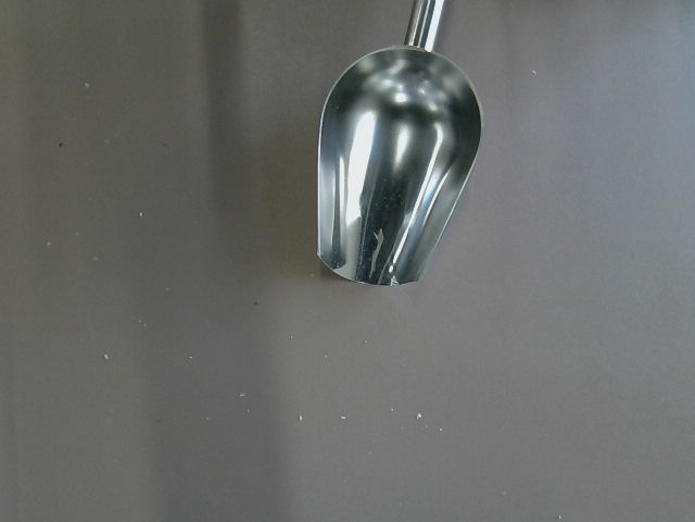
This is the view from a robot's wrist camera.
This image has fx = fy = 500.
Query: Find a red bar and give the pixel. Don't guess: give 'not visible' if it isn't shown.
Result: not visible
